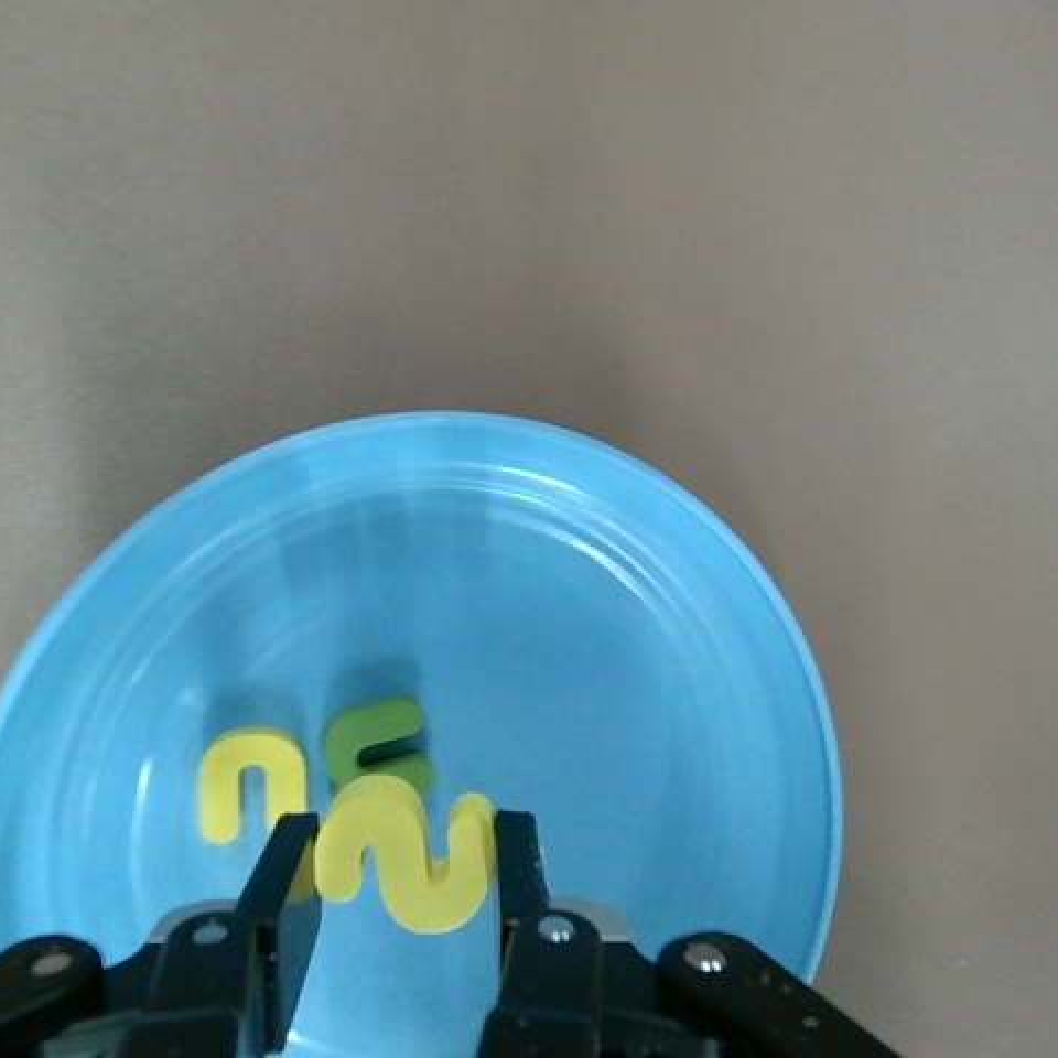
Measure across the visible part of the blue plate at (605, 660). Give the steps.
Physical size ≈ 18.0 cm
Opposite edges: (4, 691), (824, 695)
Apparent size = √((824 - 4)² + (695 - 691)²) = 820 px
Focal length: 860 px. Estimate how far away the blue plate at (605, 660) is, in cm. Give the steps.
Depth = focal length × physical size / apparent size = 860 × 18.0 / 820 = 18.9 cm
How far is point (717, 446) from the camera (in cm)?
22.5
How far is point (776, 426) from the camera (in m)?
0.23
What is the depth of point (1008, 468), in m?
0.25
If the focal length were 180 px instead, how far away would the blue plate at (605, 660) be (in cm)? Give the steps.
Depth = focal length × physical size / apparent size = 180 × 18.0 / 820 = 4.0 cm
